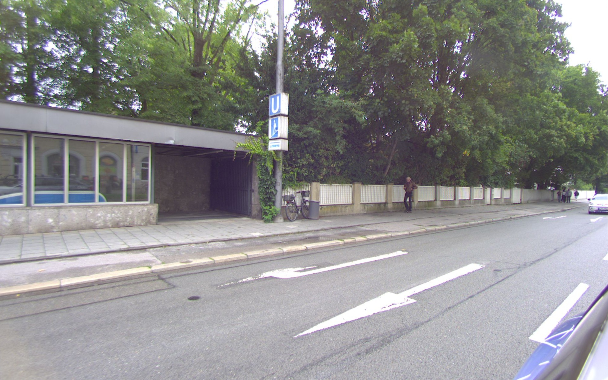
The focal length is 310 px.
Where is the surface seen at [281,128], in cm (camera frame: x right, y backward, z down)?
(-63, -1067, -189)

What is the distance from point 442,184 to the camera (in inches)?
820

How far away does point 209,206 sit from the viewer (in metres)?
14.9

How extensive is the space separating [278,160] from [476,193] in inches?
781

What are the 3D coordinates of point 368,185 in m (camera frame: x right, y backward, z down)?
(3.50, -15.96, -0.04)

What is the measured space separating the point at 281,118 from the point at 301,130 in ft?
6.51

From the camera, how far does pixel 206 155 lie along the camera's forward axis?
14464 mm

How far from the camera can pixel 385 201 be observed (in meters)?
16.9

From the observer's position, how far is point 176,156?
13.9 m

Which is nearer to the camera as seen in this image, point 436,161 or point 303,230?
point 303,230

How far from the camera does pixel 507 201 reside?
2922 cm

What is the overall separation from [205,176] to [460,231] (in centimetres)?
1097

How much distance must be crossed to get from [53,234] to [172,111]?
6.47 metres

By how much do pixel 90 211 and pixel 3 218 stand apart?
173 centimetres

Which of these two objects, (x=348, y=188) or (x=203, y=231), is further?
(x=348, y=188)

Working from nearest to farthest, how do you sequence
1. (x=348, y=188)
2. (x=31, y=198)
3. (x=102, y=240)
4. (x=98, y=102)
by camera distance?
(x=102, y=240), (x=31, y=198), (x=98, y=102), (x=348, y=188)

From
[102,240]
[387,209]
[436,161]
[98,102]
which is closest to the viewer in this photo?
[102,240]

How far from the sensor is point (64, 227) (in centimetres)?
817

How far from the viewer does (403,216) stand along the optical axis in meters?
14.6

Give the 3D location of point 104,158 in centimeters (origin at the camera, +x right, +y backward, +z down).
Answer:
(-752, -1213, -103)

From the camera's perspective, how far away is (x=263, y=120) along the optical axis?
11840 millimetres

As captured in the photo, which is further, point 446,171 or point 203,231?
point 446,171

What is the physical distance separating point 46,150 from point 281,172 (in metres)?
8.25
